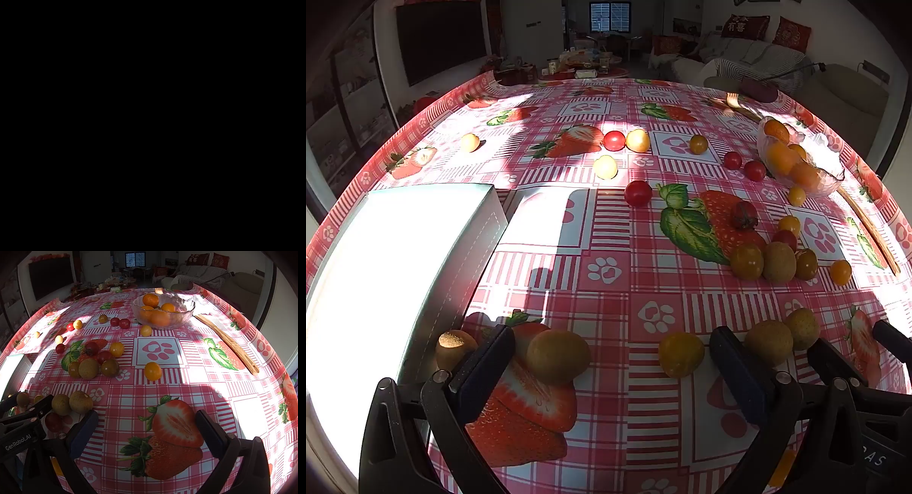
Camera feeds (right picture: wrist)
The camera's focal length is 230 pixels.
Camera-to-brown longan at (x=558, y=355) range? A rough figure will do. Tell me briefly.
Roughly 9 centimeters.
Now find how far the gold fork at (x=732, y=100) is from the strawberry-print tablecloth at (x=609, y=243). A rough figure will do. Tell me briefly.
46 centimeters
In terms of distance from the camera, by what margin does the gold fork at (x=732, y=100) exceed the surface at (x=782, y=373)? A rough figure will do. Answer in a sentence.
It's 30 centimeters farther away.
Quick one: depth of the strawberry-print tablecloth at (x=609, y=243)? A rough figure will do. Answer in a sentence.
The camera is 15 centimeters from the strawberry-print tablecloth at (x=609, y=243).
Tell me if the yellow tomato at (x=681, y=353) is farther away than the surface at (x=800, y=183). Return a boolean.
False
